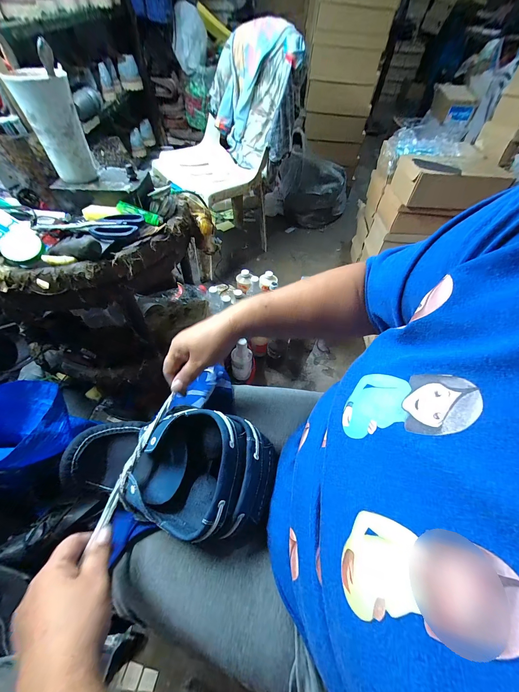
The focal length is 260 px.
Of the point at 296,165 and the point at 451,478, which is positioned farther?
the point at 296,165

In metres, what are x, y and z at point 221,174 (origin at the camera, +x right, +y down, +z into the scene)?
(-0.162, -0.734, 1.125)

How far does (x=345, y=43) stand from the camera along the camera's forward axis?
1.19m

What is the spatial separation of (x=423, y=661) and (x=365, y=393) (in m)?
0.14

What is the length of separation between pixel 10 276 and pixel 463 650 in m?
0.56

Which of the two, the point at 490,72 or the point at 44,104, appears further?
the point at 490,72

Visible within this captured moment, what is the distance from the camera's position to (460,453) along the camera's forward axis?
0.15 m

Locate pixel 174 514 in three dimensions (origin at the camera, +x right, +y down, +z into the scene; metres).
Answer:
(-0.098, 0.193, 0.301)

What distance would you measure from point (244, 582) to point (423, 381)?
0.28m

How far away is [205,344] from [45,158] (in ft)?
1.56

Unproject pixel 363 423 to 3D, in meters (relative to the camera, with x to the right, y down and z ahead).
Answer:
(0.078, 0.058, 0.196)

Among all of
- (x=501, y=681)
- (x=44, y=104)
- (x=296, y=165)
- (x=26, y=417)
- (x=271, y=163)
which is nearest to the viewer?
(x=501, y=681)

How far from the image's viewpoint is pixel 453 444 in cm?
15.5

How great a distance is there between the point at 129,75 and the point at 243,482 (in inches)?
63.09

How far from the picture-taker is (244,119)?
1037mm

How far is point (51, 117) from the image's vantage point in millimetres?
400

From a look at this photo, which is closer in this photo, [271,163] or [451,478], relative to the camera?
[451,478]

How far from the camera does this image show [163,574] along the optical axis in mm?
283

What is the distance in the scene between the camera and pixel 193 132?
1.47 meters

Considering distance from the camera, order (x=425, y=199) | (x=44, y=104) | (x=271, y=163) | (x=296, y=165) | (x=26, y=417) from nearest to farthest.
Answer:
1. (x=44, y=104)
2. (x=26, y=417)
3. (x=425, y=199)
4. (x=271, y=163)
5. (x=296, y=165)

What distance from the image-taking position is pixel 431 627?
12.3 cm

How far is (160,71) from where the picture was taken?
4.200 feet

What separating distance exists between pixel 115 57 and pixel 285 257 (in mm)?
1038
